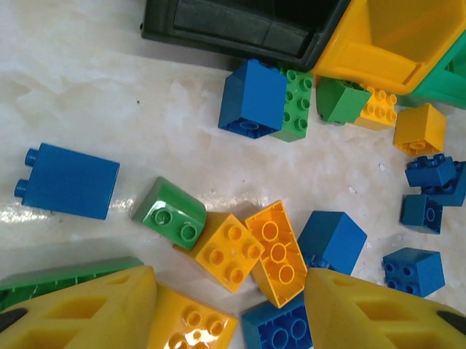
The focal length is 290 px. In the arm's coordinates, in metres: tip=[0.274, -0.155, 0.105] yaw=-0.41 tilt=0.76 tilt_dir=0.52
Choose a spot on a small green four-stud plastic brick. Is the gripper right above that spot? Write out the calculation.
Small green four-stud plastic brick: at (173, 214)
Spot straight below the gripper: (154, 249)
Gap right in the picture ≈ 0.002 m
Gap up in the picture ≈ 0.021 m
Picture right, in the arm's axes = (cos(yaw), sin(yaw)) = (cos(-0.41), sin(-0.41)) = (0.917, -0.399)
Picture up, in the arm's axes = (-sin(yaw), cos(yaw)) = (0.399, 0.917)
Move = gap right × picture right + gap up × picture up = 0.002 × (0.917, -0.399) + 0.021 × (0.399, 0.917) = (0.010, 0.018) m
New position = tip + move = (0.274, -0.155) + (0.010, 0.018) = (0.284, -0.137) m
Length of the move = √(0.010² + 0.018²) = 0.021 m
Lined up (within 0.02 m)? 0.021 ≥ 0.02, so no
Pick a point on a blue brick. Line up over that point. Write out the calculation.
Blue brick: at (71, 182)
Spot straight below the gripper: (154, 249)
Gap right in the picture ≈ -0.047 m
Gap up in the picture ≈ 0.036 m
Picture right, in the arm's axes = (cos(yaw), sin(yaw)) = (cos(-0.41), sin(-0.41)) = (0.917, -0.399)
Picture up, in the arm's axes = (-sin(yaw), cos(yaw)) = (0.399, 0.917)
Move = gap right × picture right + gap up × picture up = -0.047 × (0.917, -0.399) + 0.036 × (0.399, 0.917) = (-0.029, 0.052) m
New position = tip + move = (0.274, -0.155) + (-0.029, 0.052) = (0.245, -0.103) m
Length of the move = √((-0.029)² + 0.052²) = 0.060 m
Lined up before the move (within 0.02 m)? 0.060 ≥ 0.02, so no
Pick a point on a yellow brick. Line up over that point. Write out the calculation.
Yellow brick: at (227, 250)
Spot straight below the gripper: (154, 249)
Gap right in the picture ≈ 0.030 m
Gap up in the picture ≈ 0.002 m
Picture right, in the arm's axes = (cos(yaw), sin(yaw)) = (cos(-0.41), sin(-0.41)) = (0.917, -0.399)
Picture up, in the arm's axes = (-sin(yaw), cos(yaw)) = (0.399, 0.917)
Move = gap right × picture right + gap up × picture up = 0.030 × (0.917, -0.399) + 0.002 × (0.399, 0.917) = (0.028, -0.010) m
New position = tip + move = (0.274, -0.155) + (0.028, -0.010) = (0.302, -0.165) m
Length of the move = √(0.028² + (-0.010)²) = 0.030 m
Lined up before the move (within 0.02 m)? 0.030 ≥ 0.02, so no
